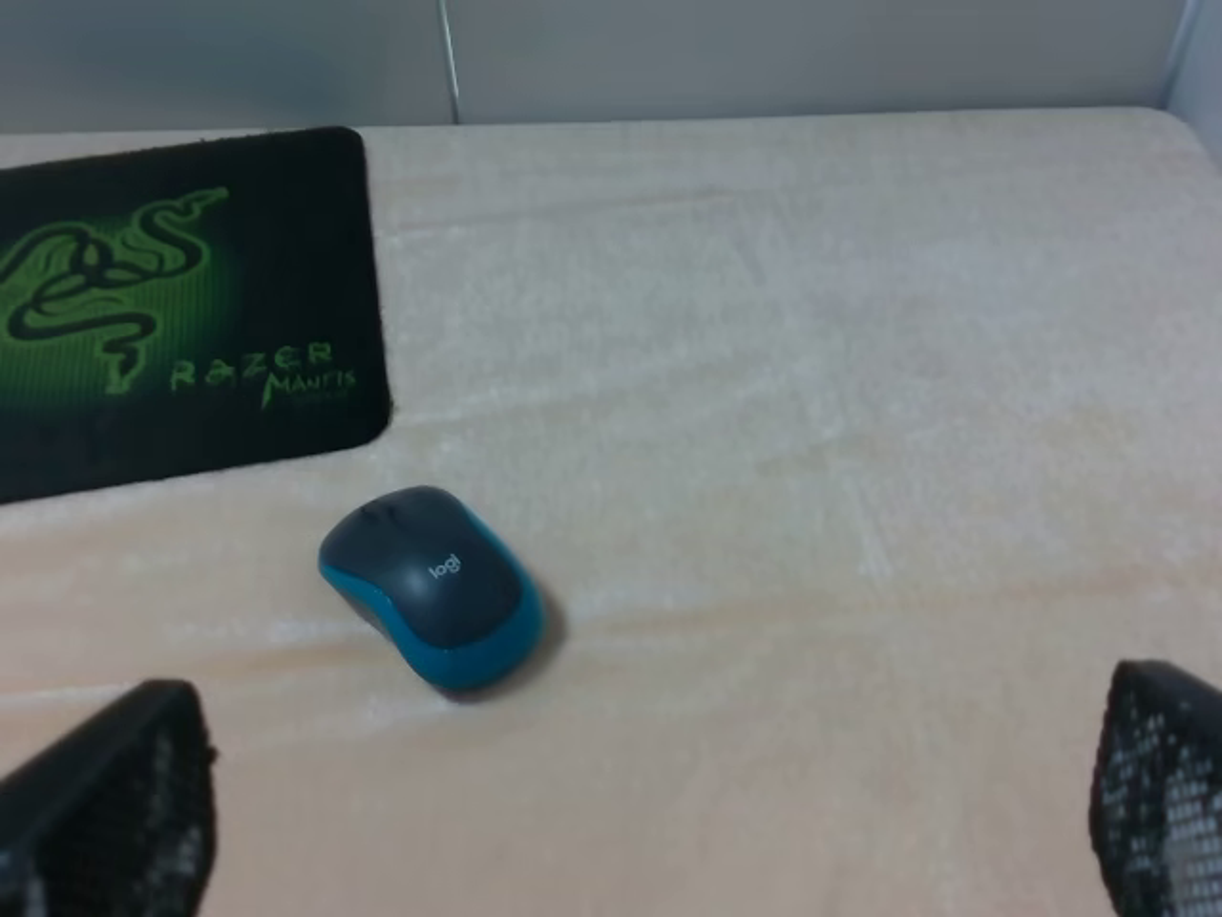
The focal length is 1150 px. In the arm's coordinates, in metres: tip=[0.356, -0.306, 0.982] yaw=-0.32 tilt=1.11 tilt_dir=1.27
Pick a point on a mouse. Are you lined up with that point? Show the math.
Mouse: at (430, 583)
Spot straight below the gripper: below the picture
Offset right in the picture ≈ -0.073 m
Offset up in the picture ≈ 0.175 m
Picture right, in the arm's axes = (cos(yaw), sin(yaw)) = (cos(-0.32), sin(-0.32)) = (0.949, -0.315)
Picture up, in the arm's axes = (-sin(yaw), cos(yaw)) = (0.315, 0.949)
Move = offset right × picture right + offset up × picture up = -0.073 × (0.949, -0.315) + 0.175 × (0.315, 0.949) = (-0.014, 0.189) m
Target = tip + move = (0.356, -0.306) + (-0.014, 0.189) = (0.342, -0.117) m
Distance to move = √((-0.014)² + 0.189²) = 0.190 m
Lined up (within 0.02 m)? 0.190 ≥ 0.02, so no
